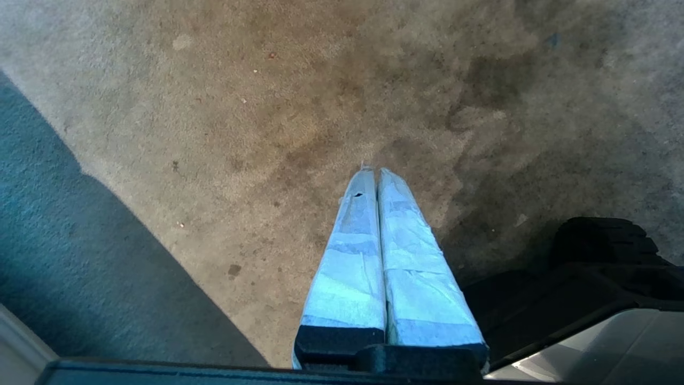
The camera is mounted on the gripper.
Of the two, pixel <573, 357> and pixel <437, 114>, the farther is pixel <437, 114>.
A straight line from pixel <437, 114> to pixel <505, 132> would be 3.8 inches long.
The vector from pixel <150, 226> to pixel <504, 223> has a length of 21.4 inches.
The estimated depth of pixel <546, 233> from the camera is 20.4 inches.
